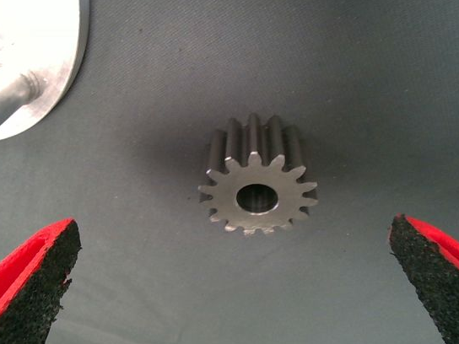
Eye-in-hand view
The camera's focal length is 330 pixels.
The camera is 0.111 metres above the work surface.
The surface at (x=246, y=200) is 0.019 metres above the work surface.
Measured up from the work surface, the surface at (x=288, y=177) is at 0.023 metres.
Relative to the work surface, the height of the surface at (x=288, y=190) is 0.023 metres.
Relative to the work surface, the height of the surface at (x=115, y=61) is 0.000 metres.
